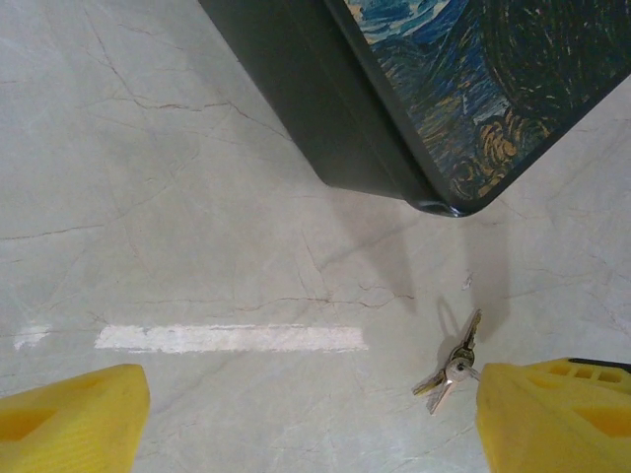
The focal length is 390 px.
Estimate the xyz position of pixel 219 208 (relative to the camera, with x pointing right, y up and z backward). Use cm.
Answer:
(-3.9, 1.3, -16.9)

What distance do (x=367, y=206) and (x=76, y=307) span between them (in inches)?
5.37

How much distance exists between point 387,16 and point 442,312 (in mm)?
175

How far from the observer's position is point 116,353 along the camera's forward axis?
0.542 ft

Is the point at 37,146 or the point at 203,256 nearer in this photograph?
the point at 37,146

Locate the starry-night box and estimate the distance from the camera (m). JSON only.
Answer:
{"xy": [473, 79], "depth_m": 0.100}

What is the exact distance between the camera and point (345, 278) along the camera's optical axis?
0.197 meters

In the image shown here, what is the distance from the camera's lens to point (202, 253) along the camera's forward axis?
0.557ft

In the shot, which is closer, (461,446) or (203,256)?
(203,256)

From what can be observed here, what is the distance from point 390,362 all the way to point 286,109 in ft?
0.485

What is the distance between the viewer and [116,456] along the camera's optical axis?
8.0 centimetres

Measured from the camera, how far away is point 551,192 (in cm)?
23.6

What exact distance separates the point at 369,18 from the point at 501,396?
8.9 cm

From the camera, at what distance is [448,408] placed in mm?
242

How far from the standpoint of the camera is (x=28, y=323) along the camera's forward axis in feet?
0.496

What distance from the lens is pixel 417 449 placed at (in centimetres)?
23.9

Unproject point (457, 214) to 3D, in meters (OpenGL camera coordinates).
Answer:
(0.041, 0.007, -0.107)

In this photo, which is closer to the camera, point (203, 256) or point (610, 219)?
point (203, 256)
